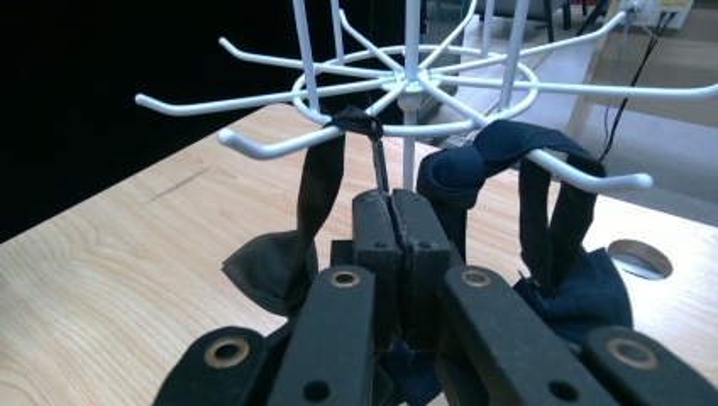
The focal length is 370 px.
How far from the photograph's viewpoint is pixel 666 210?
129.5 centimetres

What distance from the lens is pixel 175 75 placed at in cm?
93.1

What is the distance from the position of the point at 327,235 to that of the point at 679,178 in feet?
5.47

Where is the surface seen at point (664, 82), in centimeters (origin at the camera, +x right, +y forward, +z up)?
(93.9, 112.0, 37.0)

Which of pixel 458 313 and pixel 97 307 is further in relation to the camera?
pixel 97 307

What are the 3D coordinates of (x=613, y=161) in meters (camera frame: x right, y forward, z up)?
(1.079, 1.542, 0.174)

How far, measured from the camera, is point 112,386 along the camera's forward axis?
264 millimetres

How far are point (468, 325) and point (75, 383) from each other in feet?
1.07

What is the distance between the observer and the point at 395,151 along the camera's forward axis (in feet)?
1.61

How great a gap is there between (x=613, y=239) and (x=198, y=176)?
0.47 metres

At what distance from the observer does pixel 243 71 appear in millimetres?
1113

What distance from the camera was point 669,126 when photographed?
173.6 centimetres

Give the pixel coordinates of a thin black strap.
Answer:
(378,166)

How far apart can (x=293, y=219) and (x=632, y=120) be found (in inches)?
80.06

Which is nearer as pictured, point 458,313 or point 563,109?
point 458,313

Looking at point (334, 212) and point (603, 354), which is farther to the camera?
point (334, 212)

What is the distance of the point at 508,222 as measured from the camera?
376 millimetres

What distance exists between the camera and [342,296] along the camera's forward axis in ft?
0.22
